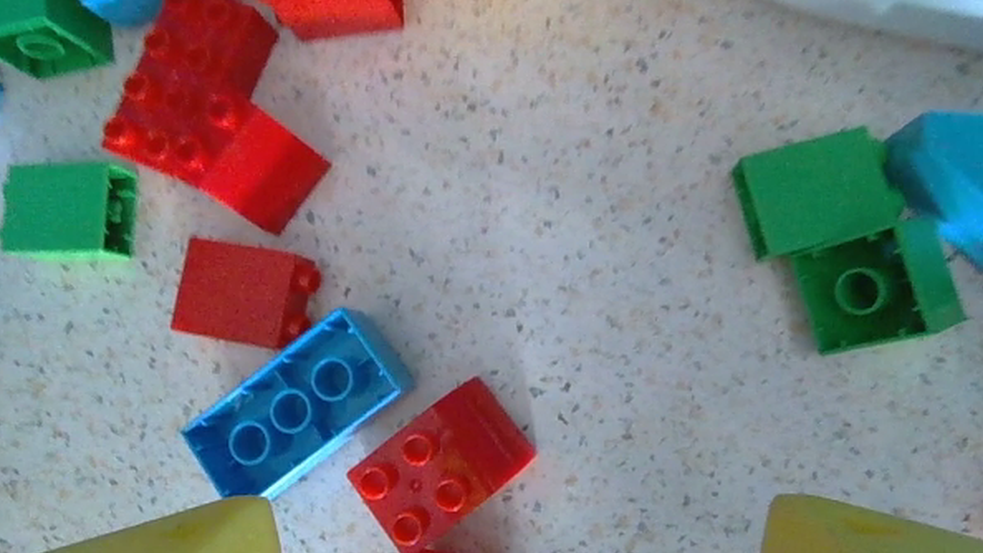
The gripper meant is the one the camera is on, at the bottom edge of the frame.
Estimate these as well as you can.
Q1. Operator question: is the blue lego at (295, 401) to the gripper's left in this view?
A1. yes

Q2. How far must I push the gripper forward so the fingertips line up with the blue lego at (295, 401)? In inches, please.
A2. 4 inches

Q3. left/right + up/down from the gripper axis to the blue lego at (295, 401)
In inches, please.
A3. left: 3 inches, down: 2 inches

